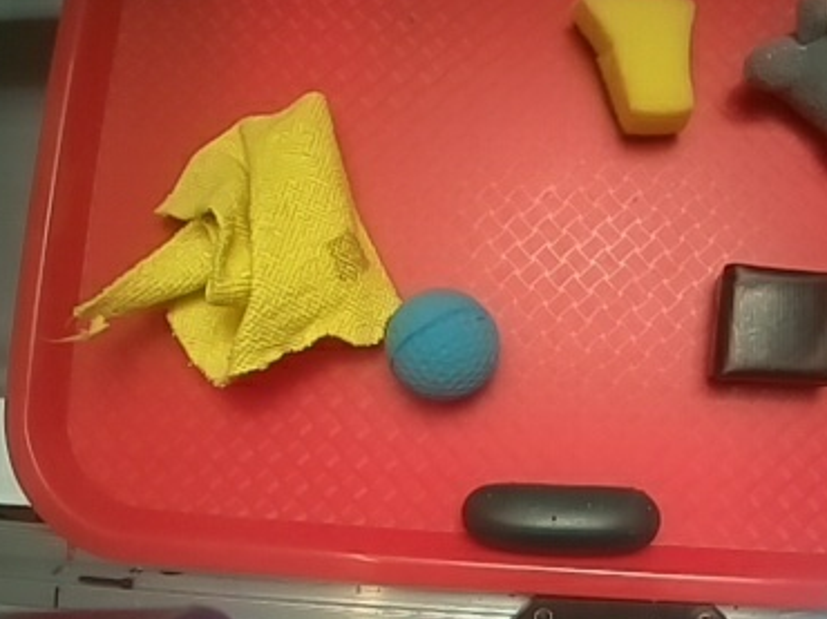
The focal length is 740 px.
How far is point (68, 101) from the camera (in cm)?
28.9
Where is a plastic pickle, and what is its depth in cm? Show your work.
Pixel: (564, 519)
Endpoints: (463, 515), (657, 522)
Size in pixels = √((657 - 463)² + (522 - 515)²) = 194 px
True size ≈ 7.0 cm
Distance = focal length · true size / size in pixels = 740 · 7.0 / 194 = 26.7 cm
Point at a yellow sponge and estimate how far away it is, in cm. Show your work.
Pixel: (640, 50)
Endpoints: (595, 59), (691, 59)
Size in pixels = 691 - 595 = 96 px
True size ≈ 3.7 cm
Distance = focal length · true size / size in pixels = 740 · 3.7 / 96 = 28.5 cm
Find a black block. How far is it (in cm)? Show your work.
Pixel: (783, 322)
Endpoints: (780, 383), (788, 269)
Size in pixels = √((788 - 780)² + (383 - 269)²) = 114 px
True size ≈ 4.2 cm
Distance = focal length · true size / size in pixels = 740 · 4.2 / 114 = 27.3 cm
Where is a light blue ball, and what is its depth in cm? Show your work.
Pixel: (443, 347)
Endpoints: (387, 346), (499, 346)
Size in pixels = 499 - 387 = 112 px
True size ≈ 3.9 cm
Distance = focal length · true size / size in pixels = 740 · 3.9 / 112 = 25.8 cm
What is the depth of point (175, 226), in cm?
29.8
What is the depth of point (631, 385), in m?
0.285
